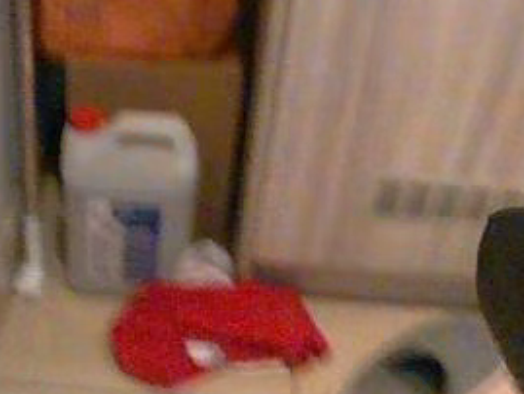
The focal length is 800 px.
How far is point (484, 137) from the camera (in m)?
0.870
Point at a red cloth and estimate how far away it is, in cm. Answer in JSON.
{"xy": [217, 326], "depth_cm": 98.2}
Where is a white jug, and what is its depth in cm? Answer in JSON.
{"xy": [127, 197], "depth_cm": 95.3}
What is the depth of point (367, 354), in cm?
99.2
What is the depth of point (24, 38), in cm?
93.9
